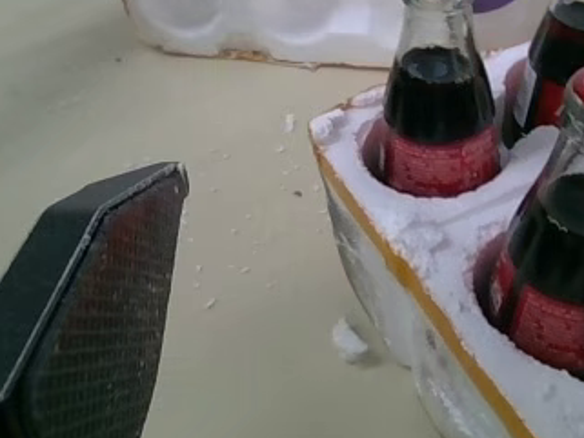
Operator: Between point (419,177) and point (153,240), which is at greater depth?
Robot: point (419,177)
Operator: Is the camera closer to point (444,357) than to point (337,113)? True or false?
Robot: true
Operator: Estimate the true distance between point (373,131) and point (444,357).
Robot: 4.2 inches
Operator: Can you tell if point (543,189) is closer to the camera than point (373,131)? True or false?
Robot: true
